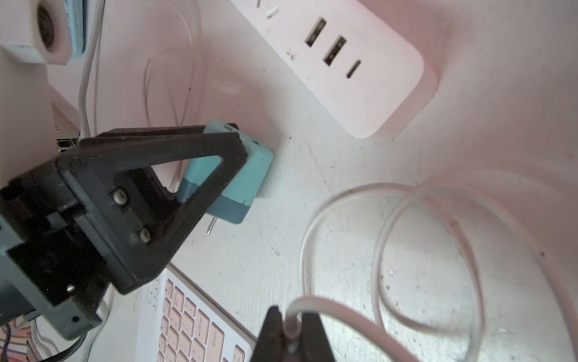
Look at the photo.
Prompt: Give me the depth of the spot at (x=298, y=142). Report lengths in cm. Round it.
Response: The depth is 17 cm.

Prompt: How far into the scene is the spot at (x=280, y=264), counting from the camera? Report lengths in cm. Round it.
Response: It's 18 cm away.

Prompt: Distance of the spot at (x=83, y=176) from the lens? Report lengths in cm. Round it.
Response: It's 13 cm away.

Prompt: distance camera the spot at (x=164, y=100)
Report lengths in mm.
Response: 258 mm.

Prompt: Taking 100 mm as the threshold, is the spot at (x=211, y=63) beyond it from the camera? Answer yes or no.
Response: yes

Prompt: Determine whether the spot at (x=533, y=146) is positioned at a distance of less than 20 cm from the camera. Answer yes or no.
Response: yes

